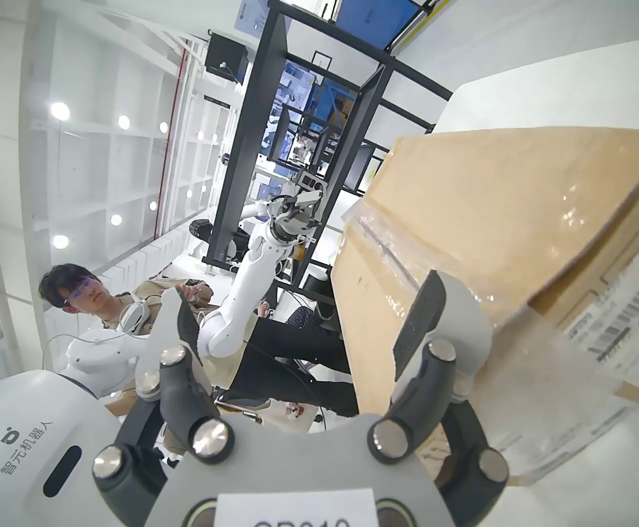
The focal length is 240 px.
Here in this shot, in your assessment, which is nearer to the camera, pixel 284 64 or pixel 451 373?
pixel 451 373

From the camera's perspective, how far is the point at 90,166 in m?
4.05

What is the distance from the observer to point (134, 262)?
4.65 m

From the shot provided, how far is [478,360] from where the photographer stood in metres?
0.07

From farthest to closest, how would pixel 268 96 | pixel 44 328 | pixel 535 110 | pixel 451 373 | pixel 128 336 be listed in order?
pixel 44 328
pixel 268 96
pixel 128 336
pixel 535 110
pixel 451 373

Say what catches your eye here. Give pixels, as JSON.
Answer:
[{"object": "box", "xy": [474, 210]}]

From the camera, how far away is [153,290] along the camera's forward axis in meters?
1.04

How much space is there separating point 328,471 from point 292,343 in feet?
3.33

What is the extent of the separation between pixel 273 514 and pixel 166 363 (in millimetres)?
52

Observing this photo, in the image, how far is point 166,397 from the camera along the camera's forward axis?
6.8 cm

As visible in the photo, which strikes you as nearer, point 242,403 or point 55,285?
point 55,285

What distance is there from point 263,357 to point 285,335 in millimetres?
131

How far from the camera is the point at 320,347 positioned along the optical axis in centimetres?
108.6

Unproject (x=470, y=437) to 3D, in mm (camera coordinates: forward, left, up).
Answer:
(68, -46, -48)

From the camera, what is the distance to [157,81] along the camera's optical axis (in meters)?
4.54

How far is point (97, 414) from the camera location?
382mm

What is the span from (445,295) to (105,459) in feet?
0.34

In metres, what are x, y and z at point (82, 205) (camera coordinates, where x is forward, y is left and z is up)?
(4.202, 4.248, 1.222)
